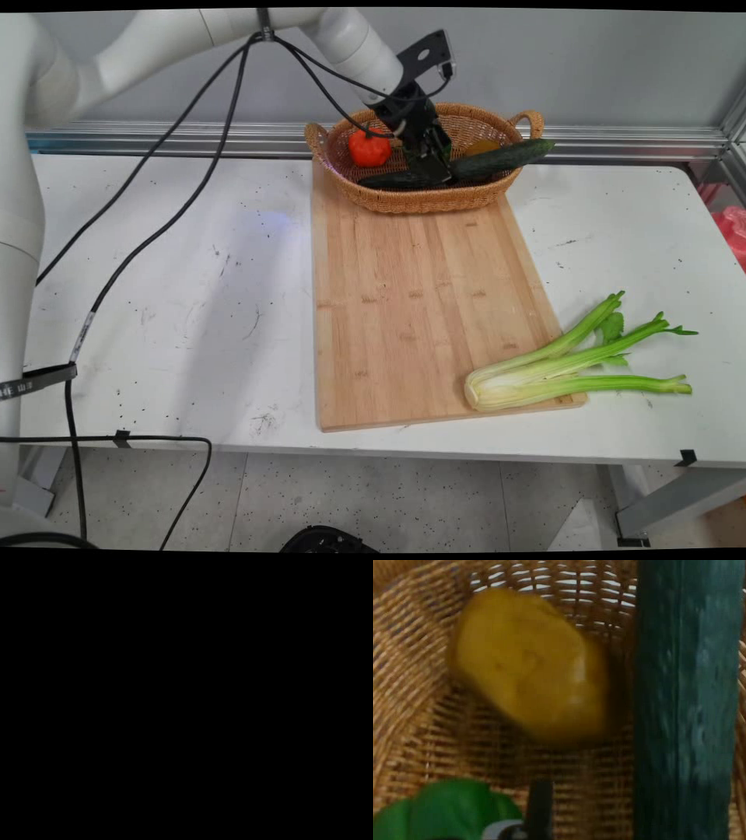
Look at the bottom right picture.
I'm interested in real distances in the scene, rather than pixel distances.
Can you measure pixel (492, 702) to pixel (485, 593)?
roughly 5.0 cm
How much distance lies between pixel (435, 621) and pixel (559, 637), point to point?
roughly 7.7 cm
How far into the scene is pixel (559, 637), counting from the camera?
roughly 23.1 cm
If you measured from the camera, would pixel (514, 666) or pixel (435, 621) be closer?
pixel (514, 666)
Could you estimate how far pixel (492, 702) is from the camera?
roughly 23.3 cm
